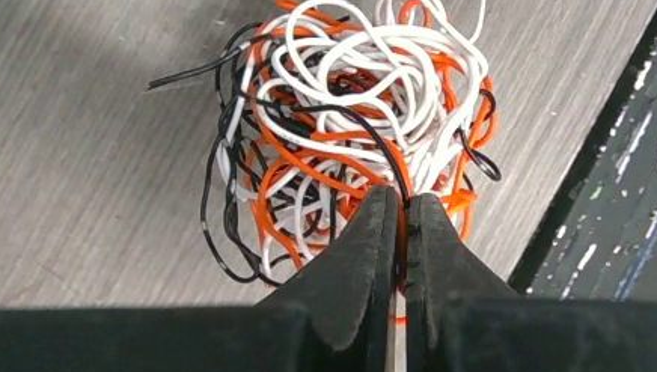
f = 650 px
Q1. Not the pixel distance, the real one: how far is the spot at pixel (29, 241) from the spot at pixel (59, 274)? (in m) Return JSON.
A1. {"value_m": 0.015}

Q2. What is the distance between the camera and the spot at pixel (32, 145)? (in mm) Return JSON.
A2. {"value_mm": 217}

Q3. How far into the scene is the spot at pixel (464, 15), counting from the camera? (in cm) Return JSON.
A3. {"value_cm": 25.6}

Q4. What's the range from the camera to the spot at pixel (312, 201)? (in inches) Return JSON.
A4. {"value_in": 6.9}

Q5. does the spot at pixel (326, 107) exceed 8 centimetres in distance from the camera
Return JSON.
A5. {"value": true}

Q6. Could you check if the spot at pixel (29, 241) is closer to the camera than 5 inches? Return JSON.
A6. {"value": false}

